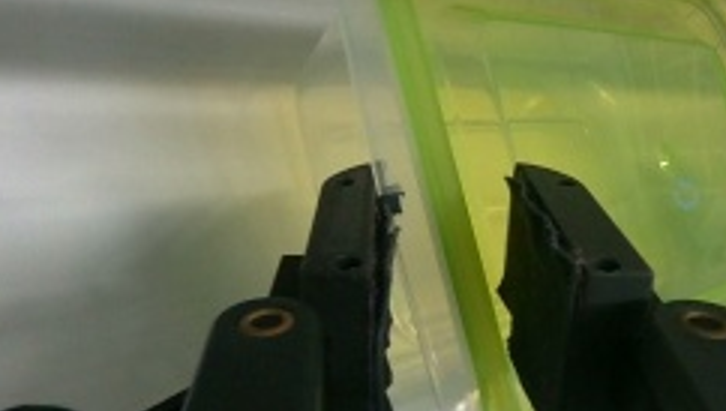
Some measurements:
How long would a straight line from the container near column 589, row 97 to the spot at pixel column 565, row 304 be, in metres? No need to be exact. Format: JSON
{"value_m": 0.11}

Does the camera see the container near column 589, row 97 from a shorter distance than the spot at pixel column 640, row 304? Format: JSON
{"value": false}

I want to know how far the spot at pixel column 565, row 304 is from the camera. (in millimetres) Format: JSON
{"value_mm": 77}

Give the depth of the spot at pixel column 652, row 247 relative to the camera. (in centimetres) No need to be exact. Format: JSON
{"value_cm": 17}

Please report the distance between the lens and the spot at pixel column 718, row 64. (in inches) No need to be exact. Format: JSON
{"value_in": 7}

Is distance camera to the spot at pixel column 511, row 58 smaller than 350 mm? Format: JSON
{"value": true}

